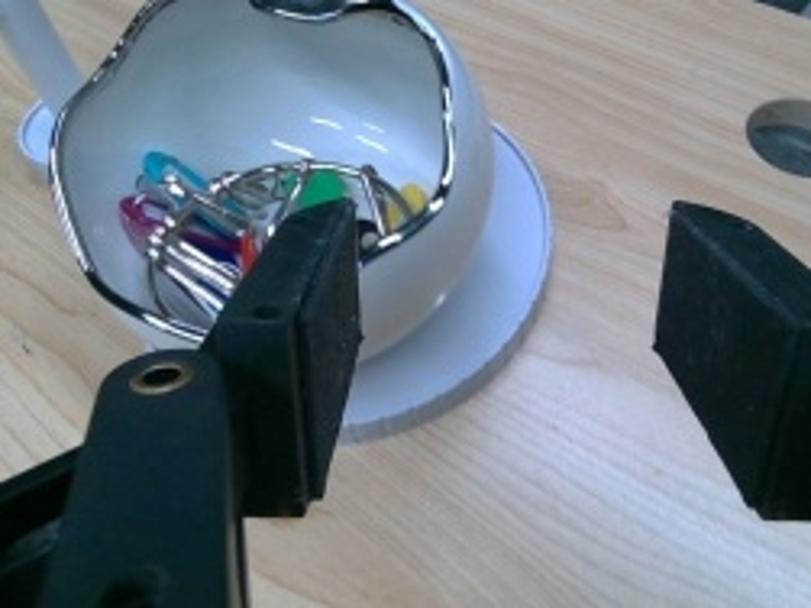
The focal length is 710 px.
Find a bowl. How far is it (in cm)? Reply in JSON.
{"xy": [282, 79], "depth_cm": 26.0}
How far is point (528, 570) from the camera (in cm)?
21.6
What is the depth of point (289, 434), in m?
0.07
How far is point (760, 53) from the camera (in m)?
0.35
